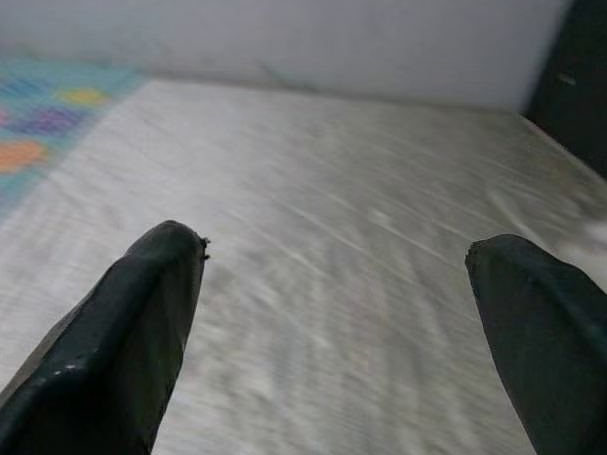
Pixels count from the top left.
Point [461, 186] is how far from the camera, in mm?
868 millimeters
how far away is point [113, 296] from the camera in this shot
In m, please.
0.066 meters
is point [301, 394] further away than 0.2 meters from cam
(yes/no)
Yes
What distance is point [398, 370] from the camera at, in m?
0.473 meters
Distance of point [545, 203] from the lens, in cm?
85.2 centimeters
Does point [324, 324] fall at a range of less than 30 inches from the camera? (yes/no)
Yes
